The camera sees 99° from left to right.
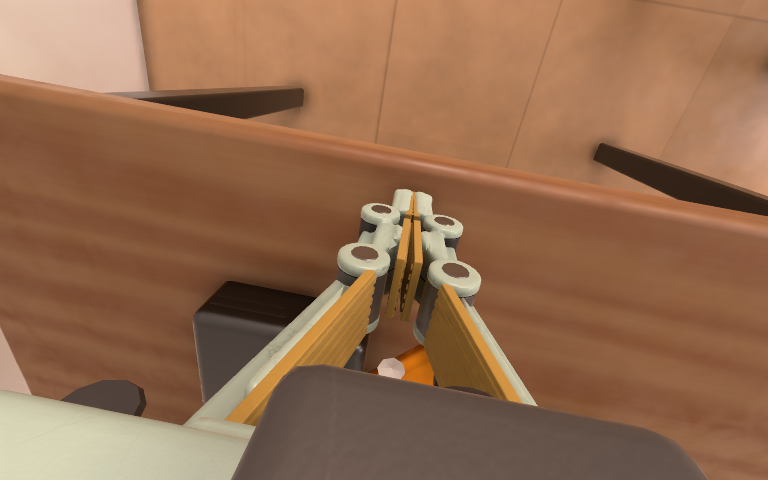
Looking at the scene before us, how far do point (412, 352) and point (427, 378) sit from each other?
0.01 m

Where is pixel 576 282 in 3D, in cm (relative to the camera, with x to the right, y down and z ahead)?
(15.1, 3.3, 25.9)

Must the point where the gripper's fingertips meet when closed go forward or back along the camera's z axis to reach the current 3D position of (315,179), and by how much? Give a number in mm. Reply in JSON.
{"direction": "forward", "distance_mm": 40}

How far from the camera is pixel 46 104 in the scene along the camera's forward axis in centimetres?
24.1

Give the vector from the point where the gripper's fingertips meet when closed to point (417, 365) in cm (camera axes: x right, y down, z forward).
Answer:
(0.1, 6.8, -4.8)

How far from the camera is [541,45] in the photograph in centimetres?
84.4

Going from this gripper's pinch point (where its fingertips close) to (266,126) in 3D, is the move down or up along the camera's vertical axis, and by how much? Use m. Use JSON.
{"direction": "up", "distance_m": 0.077}

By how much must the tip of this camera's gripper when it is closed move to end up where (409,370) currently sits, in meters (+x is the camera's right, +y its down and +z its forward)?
(-0.003, 0.071, -0.046)

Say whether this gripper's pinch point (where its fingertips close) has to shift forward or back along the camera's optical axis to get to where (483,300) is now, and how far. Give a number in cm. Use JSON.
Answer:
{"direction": "forward", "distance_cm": 7.1}

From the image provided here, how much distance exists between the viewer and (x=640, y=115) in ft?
2.92

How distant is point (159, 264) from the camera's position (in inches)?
11.60

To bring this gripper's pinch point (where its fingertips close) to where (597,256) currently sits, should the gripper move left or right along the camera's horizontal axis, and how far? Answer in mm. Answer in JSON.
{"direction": "right", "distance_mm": 145}

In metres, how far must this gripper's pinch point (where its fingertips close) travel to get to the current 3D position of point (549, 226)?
0.11

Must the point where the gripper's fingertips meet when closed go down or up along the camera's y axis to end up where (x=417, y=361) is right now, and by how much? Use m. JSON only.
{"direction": "down", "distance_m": 0.066}

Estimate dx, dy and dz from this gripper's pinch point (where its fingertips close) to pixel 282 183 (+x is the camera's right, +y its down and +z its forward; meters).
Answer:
(-0.092, -0.034, 0.044)

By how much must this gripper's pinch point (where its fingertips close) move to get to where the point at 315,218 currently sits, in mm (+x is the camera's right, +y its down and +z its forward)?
(-69, -8, 54)

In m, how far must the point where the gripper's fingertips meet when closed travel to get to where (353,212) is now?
0.06

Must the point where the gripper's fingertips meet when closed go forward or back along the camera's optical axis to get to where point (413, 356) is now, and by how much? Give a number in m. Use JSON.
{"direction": "back", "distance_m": 0.046}
